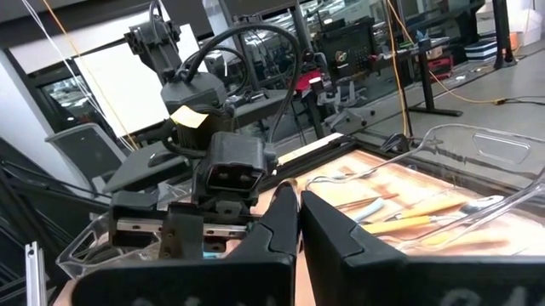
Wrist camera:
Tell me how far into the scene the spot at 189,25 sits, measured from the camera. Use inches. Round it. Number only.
122
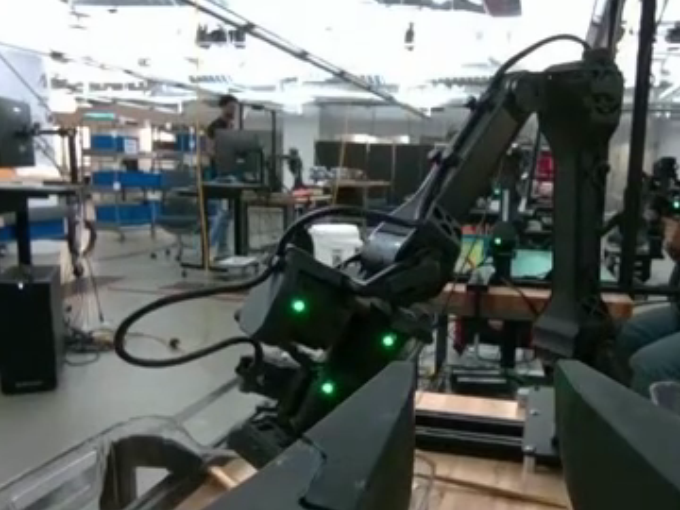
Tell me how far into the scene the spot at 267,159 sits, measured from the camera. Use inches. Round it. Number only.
230
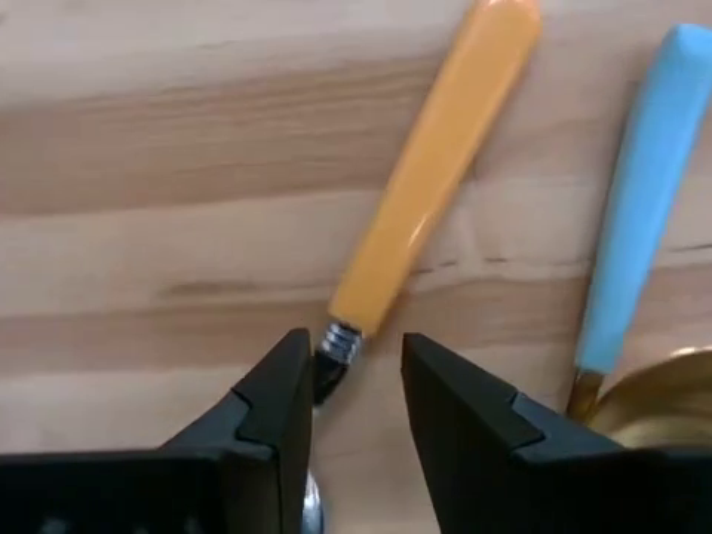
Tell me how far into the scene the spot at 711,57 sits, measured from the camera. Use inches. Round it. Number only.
5
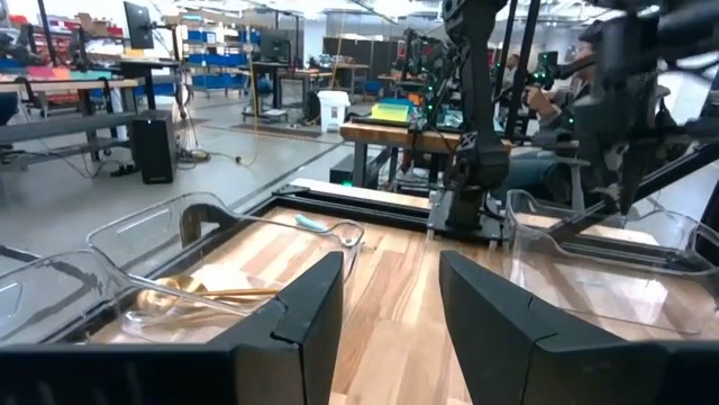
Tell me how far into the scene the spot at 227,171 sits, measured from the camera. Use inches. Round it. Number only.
140
